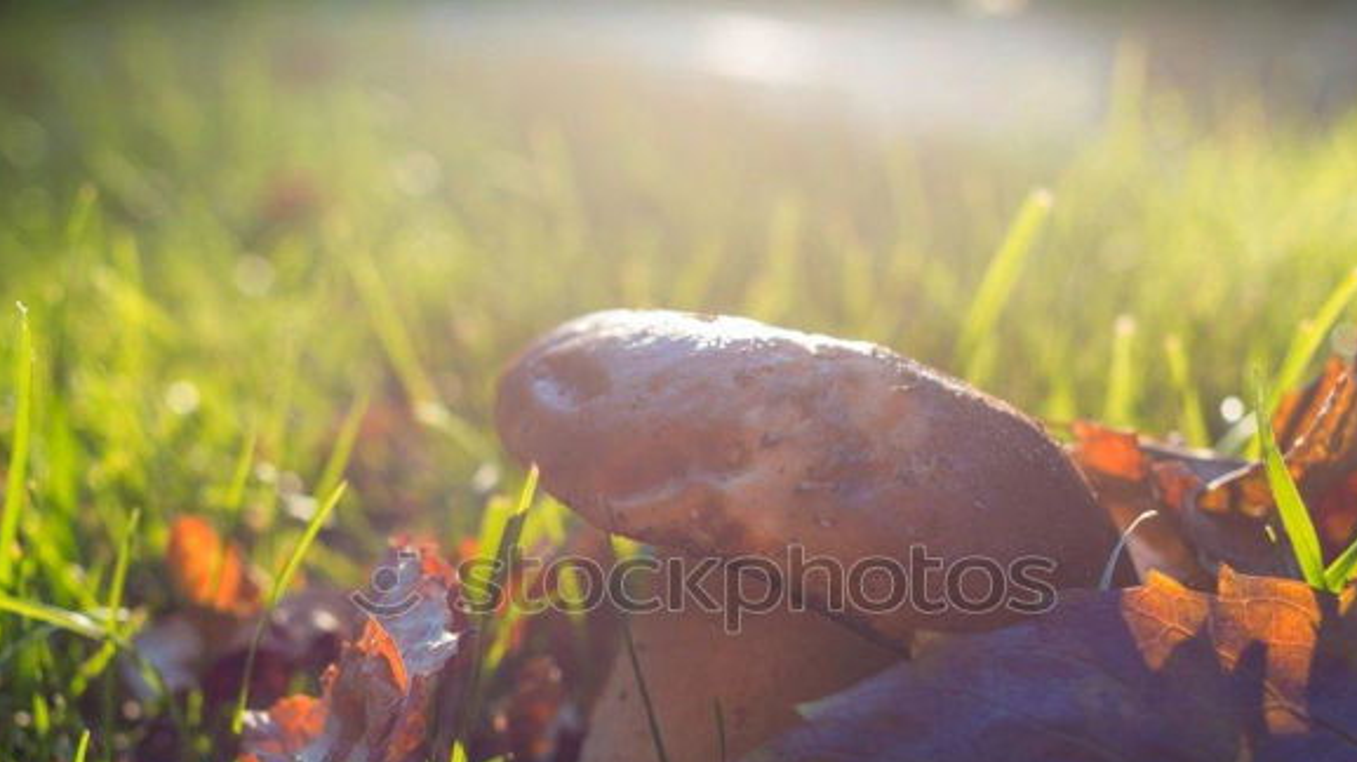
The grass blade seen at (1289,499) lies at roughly 0.324 metres from the camera.
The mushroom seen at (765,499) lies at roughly 0.328 metres from the camera.
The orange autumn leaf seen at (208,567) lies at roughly 0.458 metres from the camera.
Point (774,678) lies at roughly 0.362 metres from the camera.
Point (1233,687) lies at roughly 0.295 metres from the camera.
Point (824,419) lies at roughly 0.330 metres from the camera.
